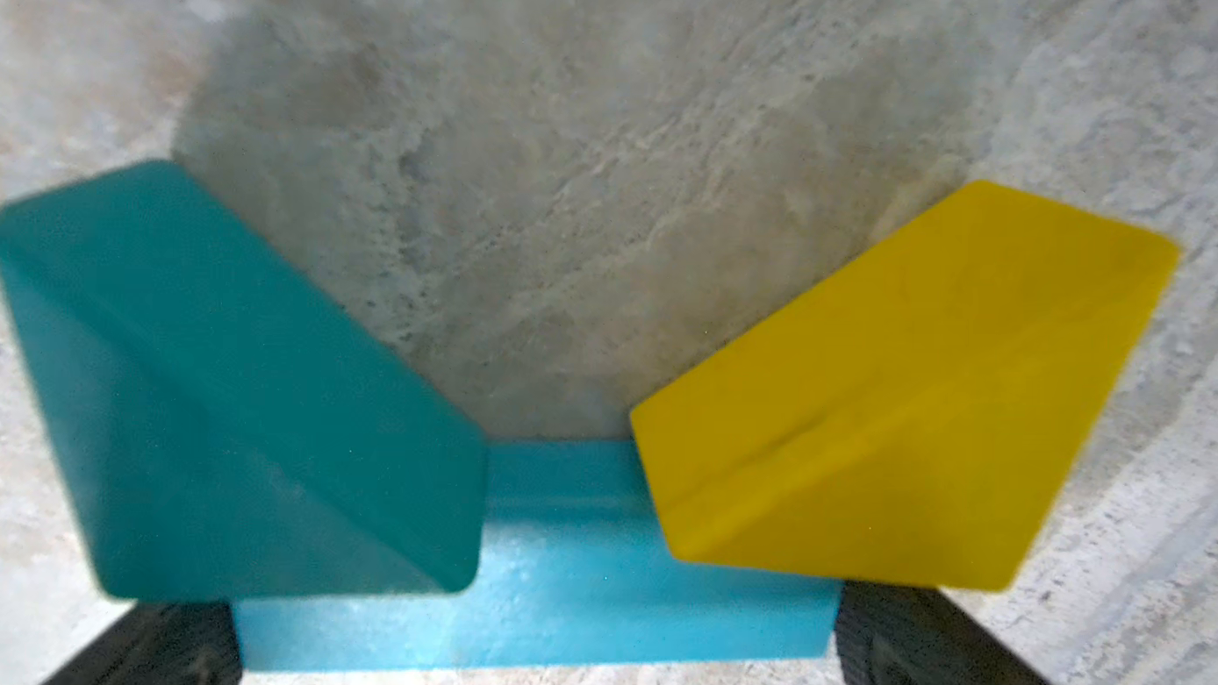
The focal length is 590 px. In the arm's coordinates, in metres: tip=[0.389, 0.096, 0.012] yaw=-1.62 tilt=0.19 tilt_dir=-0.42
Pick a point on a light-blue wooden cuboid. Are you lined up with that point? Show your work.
Light-blue wooden cuboid: pixel (588, 535)
Spot straight below the gripper: (535, 617)
Gap right in the image: about 0.006 m
Gap up in the image: about 0.020 m
Image right, in the arm's axes = (cos(yaw), sin(yaw)) = (cos(-1.62), sin(-1.62)) = (-0.049, -0.999)
Image up, in the arm's axes = (-sin(yaw), cos(yaw)) = (0.999, -0.049)
Move = gap right * image right + gap up * image up = 0.006 * (-0.049, -0.999) + 0.020 * (0.999, -0.049) = (0.020, -0.007) m
New position = tip + move = (0.389, 0.096) + (0.020, -0.007) = (0.409, 0.089) m
Distance to move = sqrt(0.020^2 + (-0.007)^2) = 0.021 m
Lined up (within 0.02 m)? 0.021 >= 0.02, so no
